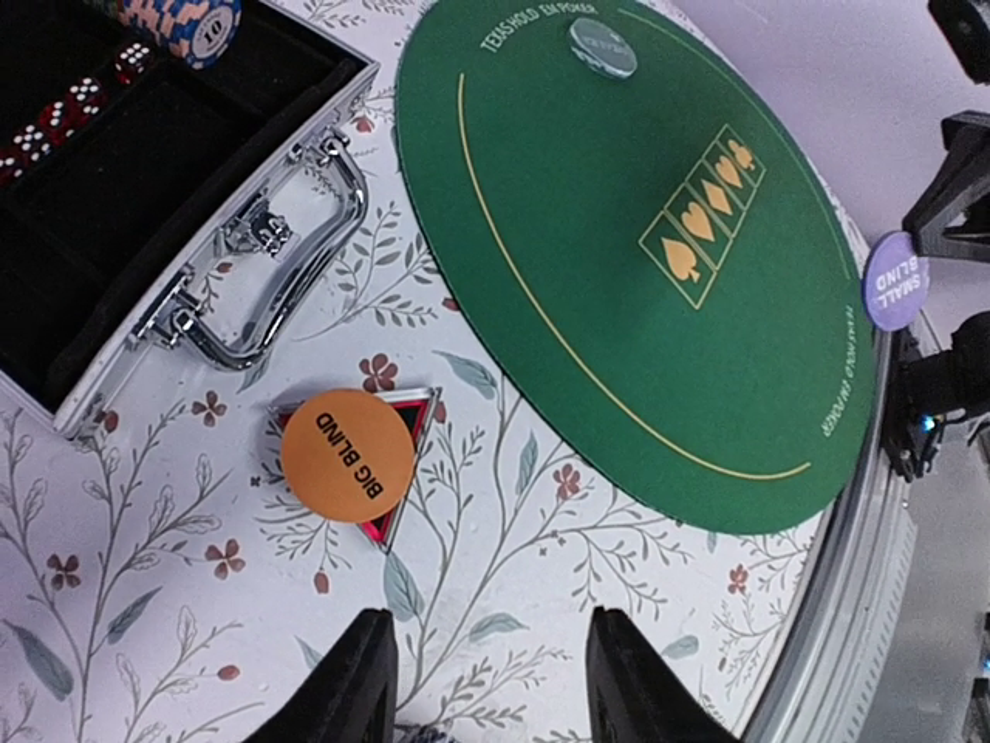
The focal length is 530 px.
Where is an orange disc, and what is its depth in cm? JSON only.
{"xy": [348, 455], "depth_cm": 17.9}
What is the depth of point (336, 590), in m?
0.176
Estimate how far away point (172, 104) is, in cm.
19.0
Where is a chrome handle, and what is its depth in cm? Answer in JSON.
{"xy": [314, 254], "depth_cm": 19.9}
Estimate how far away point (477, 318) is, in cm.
23.3
